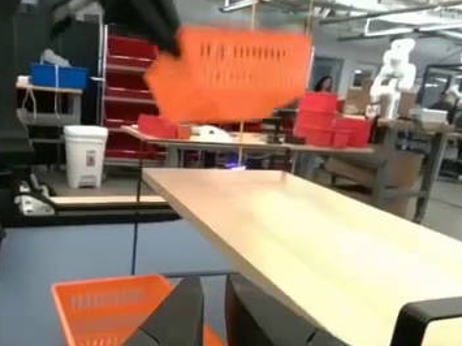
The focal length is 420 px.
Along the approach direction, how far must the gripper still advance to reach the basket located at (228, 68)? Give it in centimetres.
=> Approximately 32.6 centimetres.
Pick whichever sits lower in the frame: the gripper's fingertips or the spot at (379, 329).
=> In the frame, the spot at (379, 329) appears lower than the gripper's fingertips.
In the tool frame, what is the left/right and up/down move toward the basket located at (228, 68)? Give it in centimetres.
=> The alignment correction needed for the basket located at (228, 68) in the gripper frame is 4.3 centimetres to the right and 5.0 centimetres up.
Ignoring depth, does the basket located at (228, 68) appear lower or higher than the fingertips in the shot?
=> In the shot, the basket located at (228, 68) appears higher than the fingertips.
